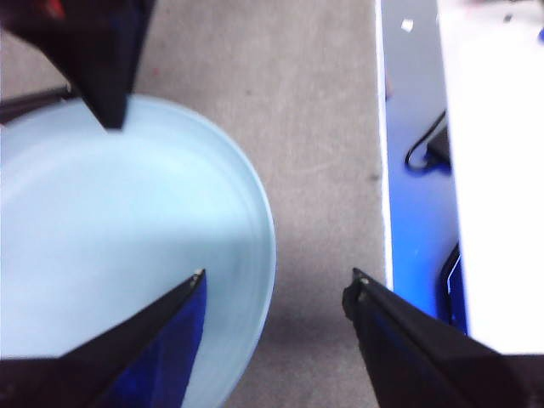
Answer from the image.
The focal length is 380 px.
hand lateral shift for the plate at column 110, row 255 (centimeters; count left as positive): 9.3
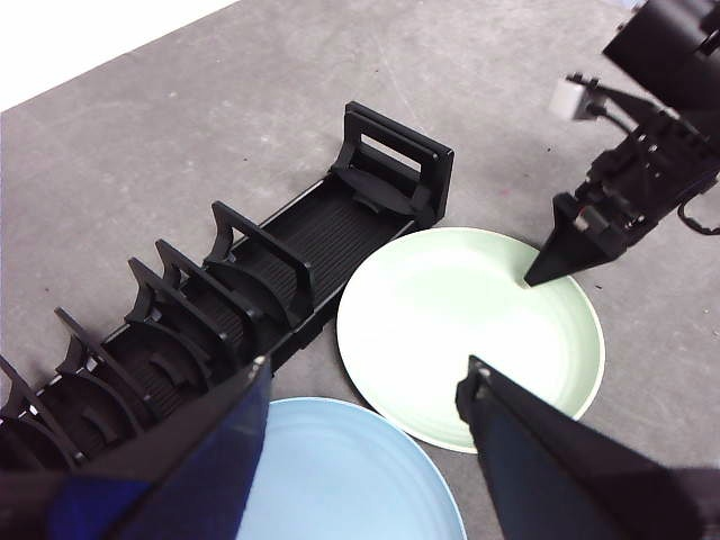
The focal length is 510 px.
hand lateral shift for the pale green plate at column 451, row 326 (centimeters; count left as positive): -6.8
